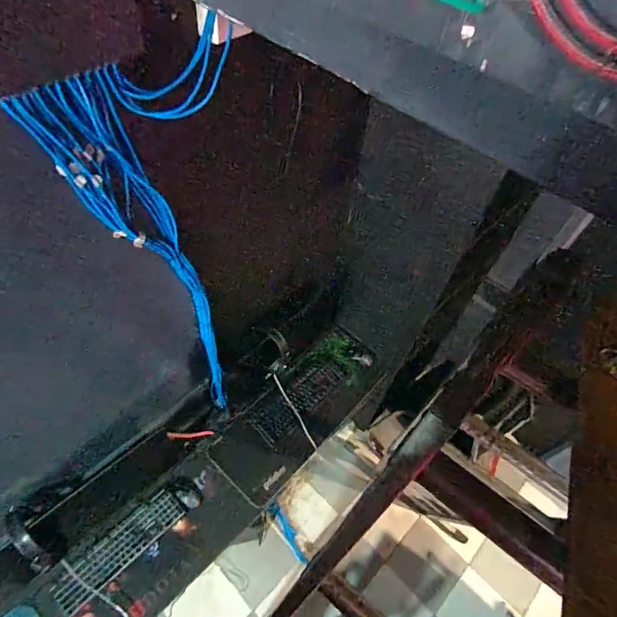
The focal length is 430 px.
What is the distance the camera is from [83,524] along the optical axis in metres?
1.218

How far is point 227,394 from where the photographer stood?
1560 mm

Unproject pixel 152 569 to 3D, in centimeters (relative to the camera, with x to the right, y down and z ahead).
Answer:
(-49.7, 83.0, 131.7)

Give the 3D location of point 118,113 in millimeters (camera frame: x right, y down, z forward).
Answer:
(-301, -309, 673)

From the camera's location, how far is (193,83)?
0.704 meters

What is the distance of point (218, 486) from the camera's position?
149.6cm

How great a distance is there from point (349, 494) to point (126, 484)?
50.42 inches

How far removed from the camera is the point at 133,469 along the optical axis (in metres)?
1.347

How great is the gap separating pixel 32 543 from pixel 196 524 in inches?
20.44

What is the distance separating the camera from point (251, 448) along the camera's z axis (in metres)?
1.604

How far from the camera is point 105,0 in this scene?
0.566 meters

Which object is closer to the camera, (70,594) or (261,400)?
(70,594)

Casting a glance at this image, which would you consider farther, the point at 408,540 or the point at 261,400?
the point at 408,540

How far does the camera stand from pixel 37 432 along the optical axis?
98.4cm

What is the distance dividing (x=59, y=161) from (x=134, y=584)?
4.119 ft

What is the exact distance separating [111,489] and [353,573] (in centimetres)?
126.7

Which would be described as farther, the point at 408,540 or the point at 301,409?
the point at 408,540

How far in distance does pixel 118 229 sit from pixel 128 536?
1028 millimetres

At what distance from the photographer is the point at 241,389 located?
1.564 meters

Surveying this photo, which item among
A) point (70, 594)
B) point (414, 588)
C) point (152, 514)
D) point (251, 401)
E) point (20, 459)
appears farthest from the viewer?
point (414, 588)

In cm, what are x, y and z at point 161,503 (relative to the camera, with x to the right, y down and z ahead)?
(-48.7, 64.7, 138.1)

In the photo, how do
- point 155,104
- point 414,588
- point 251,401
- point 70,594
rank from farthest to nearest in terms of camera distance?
point 414,588 > point 251,401 > point 70,594 > point 155,104

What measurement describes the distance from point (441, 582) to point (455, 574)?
89 millimetres
